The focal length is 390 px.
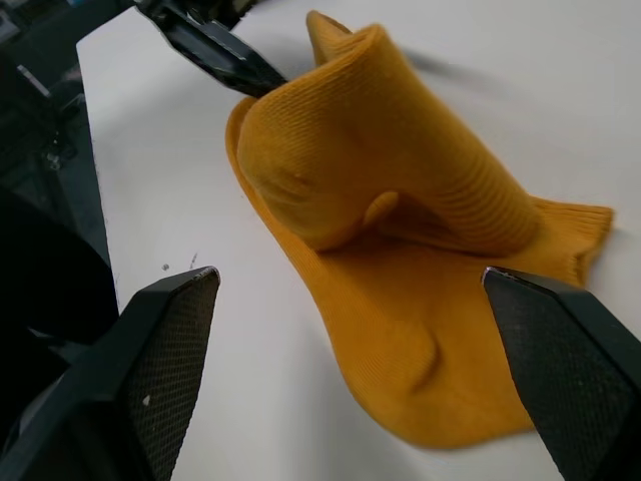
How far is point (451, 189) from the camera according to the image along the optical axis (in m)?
0.11

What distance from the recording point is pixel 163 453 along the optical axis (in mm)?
67

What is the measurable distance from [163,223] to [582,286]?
0.20 meters

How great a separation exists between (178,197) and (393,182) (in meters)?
0.16

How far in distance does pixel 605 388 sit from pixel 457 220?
68 millimetres

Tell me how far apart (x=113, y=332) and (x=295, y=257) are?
0.10 m

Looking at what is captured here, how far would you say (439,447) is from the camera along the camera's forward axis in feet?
0.37

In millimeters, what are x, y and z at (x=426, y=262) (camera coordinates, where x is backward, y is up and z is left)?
(-142, -8, -38)

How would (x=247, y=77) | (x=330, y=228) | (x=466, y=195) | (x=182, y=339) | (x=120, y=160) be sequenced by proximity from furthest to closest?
(x=120, y=160) > (x=247, y=77) > (x=330, y=228) > (x=466, y=195) > (x=182, y=339)

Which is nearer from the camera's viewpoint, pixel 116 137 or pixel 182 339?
pixel 182 339

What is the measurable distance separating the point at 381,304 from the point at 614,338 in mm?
81

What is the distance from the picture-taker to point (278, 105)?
99mm

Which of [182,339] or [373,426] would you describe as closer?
[182,339]

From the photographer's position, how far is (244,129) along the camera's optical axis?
111 mm

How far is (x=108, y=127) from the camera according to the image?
32.7cm

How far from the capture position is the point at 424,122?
0.10 m

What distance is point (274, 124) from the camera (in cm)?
10.3

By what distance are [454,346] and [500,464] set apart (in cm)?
3.3

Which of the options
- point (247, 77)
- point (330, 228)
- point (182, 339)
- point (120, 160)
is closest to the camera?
point (182, 339)

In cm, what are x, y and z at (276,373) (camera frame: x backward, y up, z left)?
(-14.5, -5.0, 1.6)

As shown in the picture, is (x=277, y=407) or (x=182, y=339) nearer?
(x=182, y=339)

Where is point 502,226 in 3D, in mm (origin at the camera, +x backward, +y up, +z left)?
(-122, 4, -57)

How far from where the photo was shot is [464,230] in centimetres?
12.6
